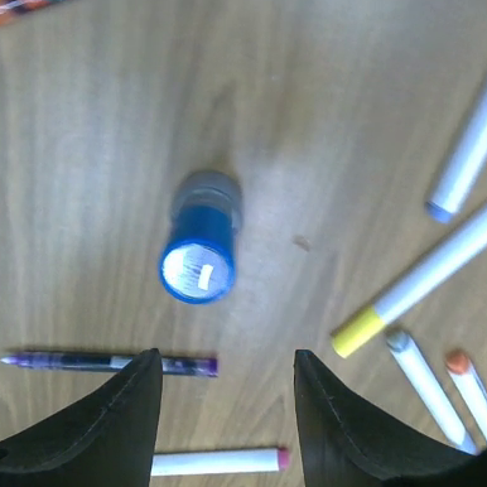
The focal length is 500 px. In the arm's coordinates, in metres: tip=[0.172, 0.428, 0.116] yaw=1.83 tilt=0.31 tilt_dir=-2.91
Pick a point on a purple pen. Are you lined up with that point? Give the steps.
Purple pen: at (111, 362)
Where the gripper would land: (228, 299)
Error right in the picture ≈ -0.067 m
Error up in the picture ≈ -0.078 m
Picture right, in the arm's axes = (cos(yaw), sin(yaw)) = (cos(1.83), sin(1.83)) = (-0.256, 0.967)
Picture up, in the arm's axes = (-sin(yaw), cos(yaw)) = (-0.967, -0.256)
Move = error right · picture right + error up · picture up = -0.067 · (-0.256, 0.967) + (-0.078) · (-0.967, -0.256) = (0.093, -0.045) m
New position = tip + move = (0.172, 0.428) + (0.093, -0.045) = (0.265, 0.383) m
Length of the move = √(0.093² + (-0.045)²) = 0.103 m
Lined up (within 0.02 m)? 0.103 ≥ 0.02, so no
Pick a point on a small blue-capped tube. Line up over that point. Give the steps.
Small blue-capped tube: at (199, 244)
Where the gripper would land: (228, 299)
Error right in the picture ≈ -0.009 m
Error up in the picture ≈ 0.021 m
Picture right, in the arm's axes = (cos(yaw), sin(yaw)) = (cos(1.83), sin(1.83)) = (-0.256, 0.967)
Picture up, in the arm's axes = (-sin(yaw), cos(yaw)) = (-0.967, -0.256)
Move = error right · picture right + error up · picture up = -0.009 · (-0.256, 0.967) + 0.021 · (-0.967, -0.256) = (-0.018, -0.014) m
New position = tip + move = (0.172, 0.428) + (-0.018, -0.014) = (0.154, 0.414) m
Length of the move = √((-0.018)² + (-0.014)²) = 0.023 m
Lined up to begin with (within 0.02 m)? 0.023 ≥ 0.02, so no
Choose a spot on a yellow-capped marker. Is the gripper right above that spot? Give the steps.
Yellow-capped marker: at (439, 263)
Where the gripper would land: (228, 299)
Error right in the picture ≈ 0.100 m
Error up in the picture ≈ -0.017 m (measured in the arm's xy plane; from this camera angle, the point appears above the landing spot)
Picture right, in the arm's axes = (cos(yaw), sin(yaw)) = (cos(1.83), sin(1.83)) = (-0.256, 0.967)
Picture up, in the arm's axes = (-sin(yaw), cos(yaw)) = (-0.967, -0.256)
Move = error right · picture right + error up · picture up = 0.100 · (-0.256, 0.967) + (-0.017) · (-0.967, -0.256) = (-0.009, 0.101) m
New position = tip + move = (0.172, 0.428) + (-0.009, 0.101) = (0.163, 0.529) m
Length of the move = √((-0.009)² + 0.101²) = 0.101 m
Lined up (within 0.02 m)? 0.101 ≥ 0.02, so no
